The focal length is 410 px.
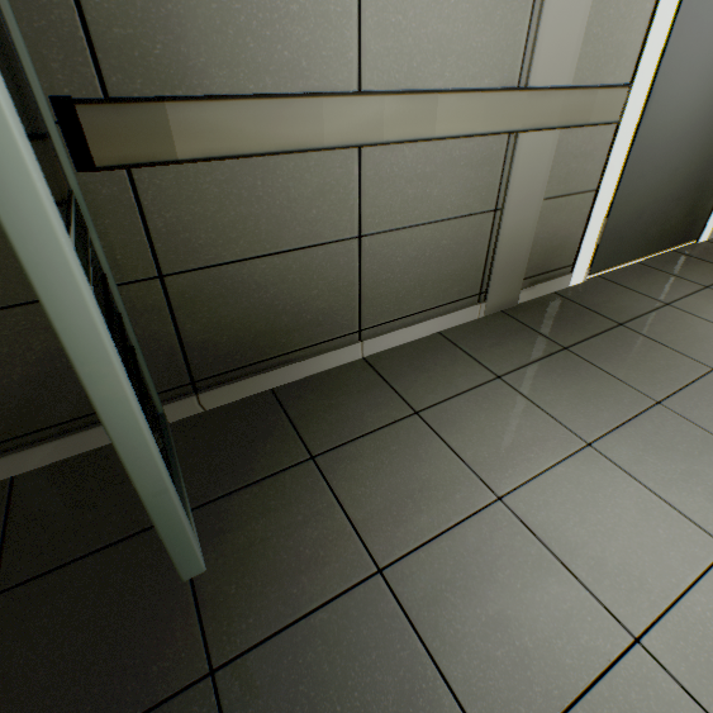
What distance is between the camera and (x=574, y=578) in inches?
48.2

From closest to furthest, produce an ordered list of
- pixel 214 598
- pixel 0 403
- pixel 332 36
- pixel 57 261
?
pixel 57 261, pixel 214 598, pixel 332 36, pixel 0 403

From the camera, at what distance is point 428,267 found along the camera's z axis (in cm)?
206

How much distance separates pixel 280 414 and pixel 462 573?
95cm

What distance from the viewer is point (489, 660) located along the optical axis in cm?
106

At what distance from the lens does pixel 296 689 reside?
3.37 feet

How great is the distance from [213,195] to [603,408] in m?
1.84

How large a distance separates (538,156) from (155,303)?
6.31 ft

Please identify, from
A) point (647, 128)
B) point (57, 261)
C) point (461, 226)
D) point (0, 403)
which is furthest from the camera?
point (647, 128)

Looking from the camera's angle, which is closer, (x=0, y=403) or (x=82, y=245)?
(x=82, y=245)

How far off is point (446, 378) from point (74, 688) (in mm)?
1647

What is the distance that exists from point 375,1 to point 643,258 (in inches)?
115

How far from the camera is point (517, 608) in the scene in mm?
1161

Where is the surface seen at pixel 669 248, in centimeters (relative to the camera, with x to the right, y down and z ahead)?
(257, -89, 324)

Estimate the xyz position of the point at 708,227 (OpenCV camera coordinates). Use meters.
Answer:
(3.04, -1.12, 3.39)

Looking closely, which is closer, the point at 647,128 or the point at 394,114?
the point at 394,114

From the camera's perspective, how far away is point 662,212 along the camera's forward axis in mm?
2897

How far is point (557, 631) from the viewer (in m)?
1.11

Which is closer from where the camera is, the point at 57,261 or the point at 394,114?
the point at 57,261

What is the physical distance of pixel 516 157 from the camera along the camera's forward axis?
6.36 ft

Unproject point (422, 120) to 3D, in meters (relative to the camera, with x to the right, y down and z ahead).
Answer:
(0.26, -0.94, 1.58)

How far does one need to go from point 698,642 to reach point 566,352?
134 centimetres

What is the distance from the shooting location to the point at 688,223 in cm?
318
